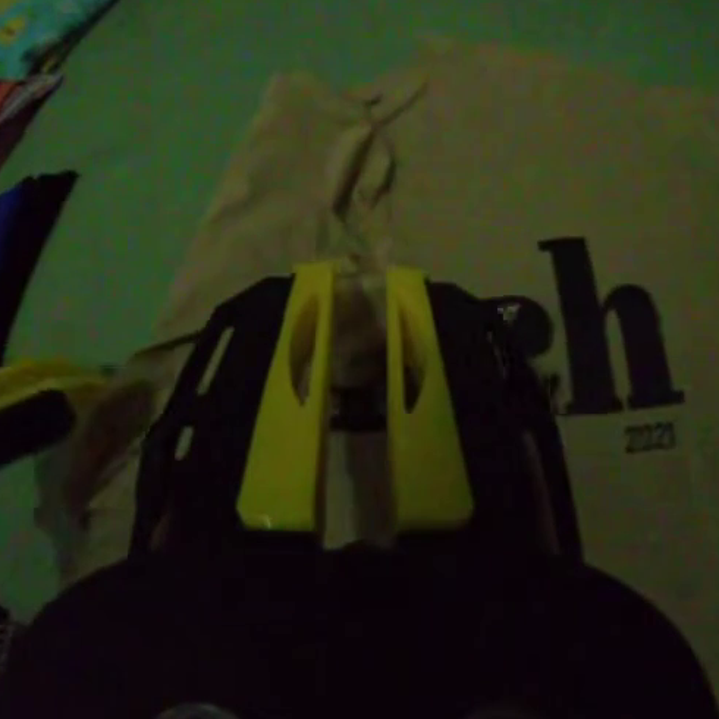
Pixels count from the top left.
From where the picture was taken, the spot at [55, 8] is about 22.0 in away.
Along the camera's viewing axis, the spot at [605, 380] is 8.4 in out.
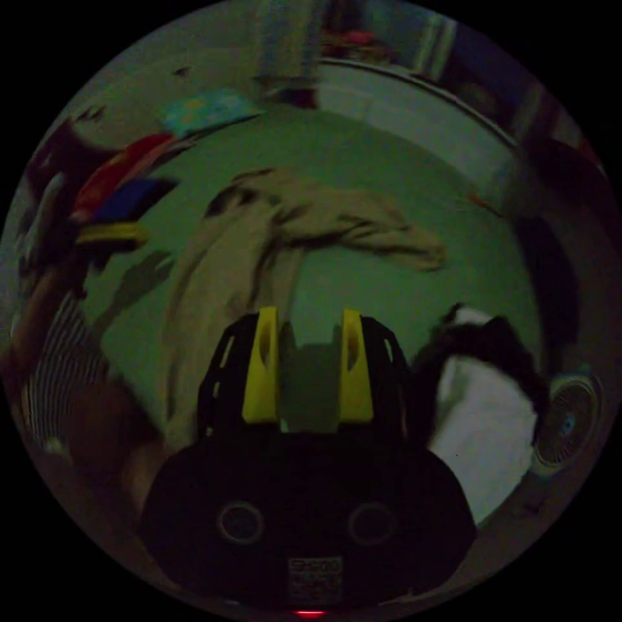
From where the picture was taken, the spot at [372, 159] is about 21.7 in away.
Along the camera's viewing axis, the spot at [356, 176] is 18.7 in out.
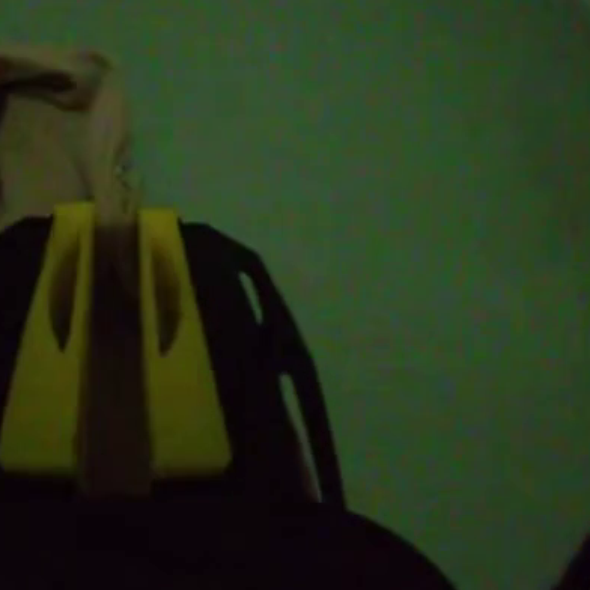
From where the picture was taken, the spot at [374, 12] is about 14.3 in away.
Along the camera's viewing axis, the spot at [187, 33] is 9.9 in out.
